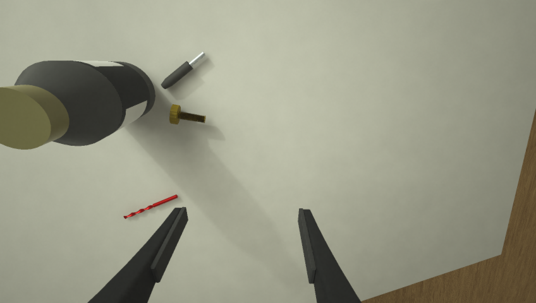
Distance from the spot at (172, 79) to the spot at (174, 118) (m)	0.037
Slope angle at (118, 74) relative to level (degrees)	90
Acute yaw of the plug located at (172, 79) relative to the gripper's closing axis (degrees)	37
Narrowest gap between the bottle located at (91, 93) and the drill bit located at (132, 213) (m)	0.096
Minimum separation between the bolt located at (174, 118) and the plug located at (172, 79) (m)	0.015
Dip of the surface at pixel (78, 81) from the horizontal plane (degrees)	60
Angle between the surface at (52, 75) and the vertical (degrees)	30
